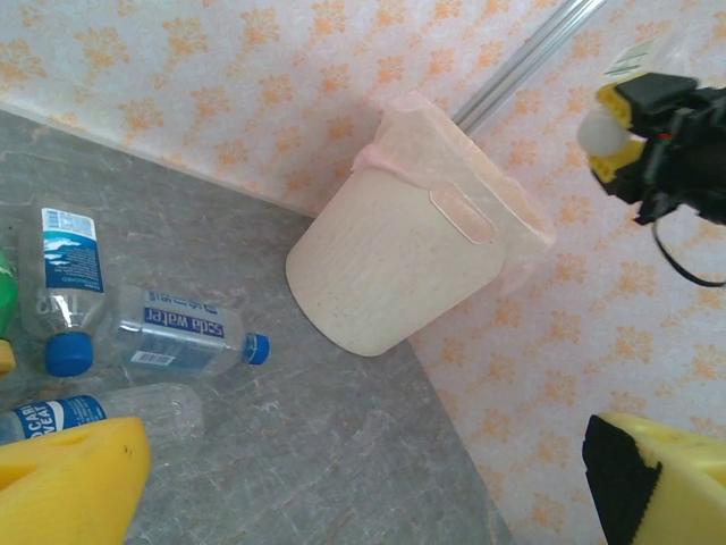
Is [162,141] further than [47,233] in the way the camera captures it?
Yes

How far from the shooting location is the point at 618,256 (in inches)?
26.06

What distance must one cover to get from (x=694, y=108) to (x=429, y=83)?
50.3 centimetres

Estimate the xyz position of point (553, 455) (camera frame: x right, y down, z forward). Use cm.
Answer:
(29.8, 27.7, 67.5)

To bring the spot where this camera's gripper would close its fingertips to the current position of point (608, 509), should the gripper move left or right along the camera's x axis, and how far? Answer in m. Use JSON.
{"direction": "right", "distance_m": 0.047}

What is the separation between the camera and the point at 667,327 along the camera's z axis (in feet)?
1.999

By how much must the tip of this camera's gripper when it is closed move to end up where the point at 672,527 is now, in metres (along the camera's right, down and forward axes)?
(0.047, 0.004, -0.025)

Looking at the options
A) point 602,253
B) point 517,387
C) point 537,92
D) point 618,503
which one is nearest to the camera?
point 618,503

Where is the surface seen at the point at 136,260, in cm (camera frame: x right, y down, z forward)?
(-23.7, -1.4, 47.7)

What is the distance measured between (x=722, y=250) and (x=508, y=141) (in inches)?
14.54

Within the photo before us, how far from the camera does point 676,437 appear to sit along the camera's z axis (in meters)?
0.078

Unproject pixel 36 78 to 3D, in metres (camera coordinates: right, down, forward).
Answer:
(-0.372, -0.226, 0.513)

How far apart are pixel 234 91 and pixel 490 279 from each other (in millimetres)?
440

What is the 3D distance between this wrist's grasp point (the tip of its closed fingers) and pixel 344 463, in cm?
44.2

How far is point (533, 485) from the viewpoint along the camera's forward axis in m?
0.685

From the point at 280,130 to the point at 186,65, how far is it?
17.5 centimetres

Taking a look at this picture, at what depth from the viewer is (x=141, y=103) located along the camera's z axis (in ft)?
1.920

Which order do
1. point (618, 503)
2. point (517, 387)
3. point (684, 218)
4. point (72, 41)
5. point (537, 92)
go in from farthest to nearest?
point (537, 92), point (517, 387), point (684, 218), point (72, 41), point (618, 503)

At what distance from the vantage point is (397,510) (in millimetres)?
507

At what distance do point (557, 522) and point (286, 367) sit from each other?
1.560 ft

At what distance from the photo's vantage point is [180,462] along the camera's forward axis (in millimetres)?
371

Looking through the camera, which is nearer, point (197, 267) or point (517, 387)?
point (197, 267)

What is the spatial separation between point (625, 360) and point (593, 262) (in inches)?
5.92

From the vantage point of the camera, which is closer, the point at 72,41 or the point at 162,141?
the point at 72,41

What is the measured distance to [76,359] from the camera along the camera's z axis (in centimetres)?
32.6

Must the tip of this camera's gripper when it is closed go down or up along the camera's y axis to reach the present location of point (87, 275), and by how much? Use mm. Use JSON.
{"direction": "up", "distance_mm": 33}

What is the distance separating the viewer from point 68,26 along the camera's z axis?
0.487m
